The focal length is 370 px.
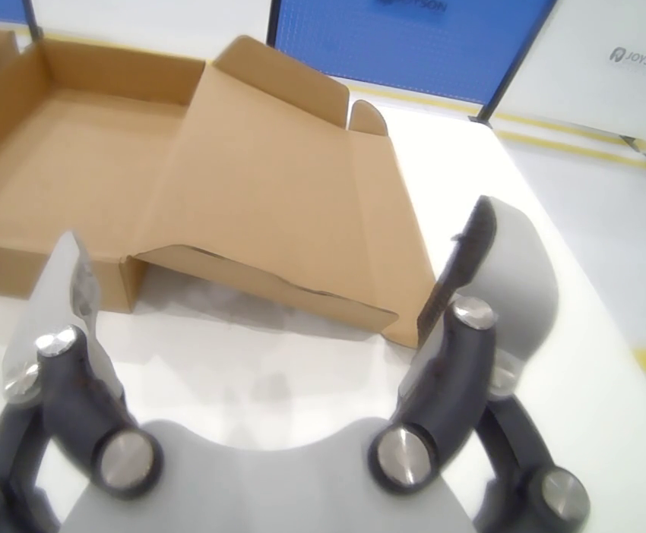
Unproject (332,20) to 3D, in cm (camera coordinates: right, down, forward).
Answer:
(6.2, -145.0, 198.6)

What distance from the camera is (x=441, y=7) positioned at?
199.1cm

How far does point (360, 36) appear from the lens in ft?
6.833

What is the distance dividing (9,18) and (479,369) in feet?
10.121

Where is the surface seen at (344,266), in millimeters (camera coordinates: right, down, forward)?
(17, 0, 332)

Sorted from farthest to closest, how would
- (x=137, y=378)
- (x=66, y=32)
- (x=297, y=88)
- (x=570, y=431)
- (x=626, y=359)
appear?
(x=66, y=32)
(x=297, y=88)
(x=626, y=359)
(x=570, y=431)
(x=137, y=378)

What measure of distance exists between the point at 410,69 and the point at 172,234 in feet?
8.146

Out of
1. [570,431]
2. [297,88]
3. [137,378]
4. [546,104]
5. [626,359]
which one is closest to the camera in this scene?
[137,378]

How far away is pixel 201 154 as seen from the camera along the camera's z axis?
31.4cm

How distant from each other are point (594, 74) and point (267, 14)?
87.98 inches

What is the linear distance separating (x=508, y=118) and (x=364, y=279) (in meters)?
2.892

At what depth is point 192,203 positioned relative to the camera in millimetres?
279

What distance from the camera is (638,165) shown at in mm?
2862

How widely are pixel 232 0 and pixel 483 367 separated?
2.430m

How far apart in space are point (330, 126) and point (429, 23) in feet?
6.932

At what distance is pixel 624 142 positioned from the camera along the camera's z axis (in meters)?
3.035

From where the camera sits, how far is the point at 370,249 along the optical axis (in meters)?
0.369

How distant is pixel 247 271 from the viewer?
227 mm

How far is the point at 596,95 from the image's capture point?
8.489ft

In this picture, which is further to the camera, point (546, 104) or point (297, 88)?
point (546, 104)

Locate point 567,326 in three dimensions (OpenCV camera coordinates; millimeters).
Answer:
(234, 57, 387)

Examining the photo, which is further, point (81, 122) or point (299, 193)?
point (81, 122)
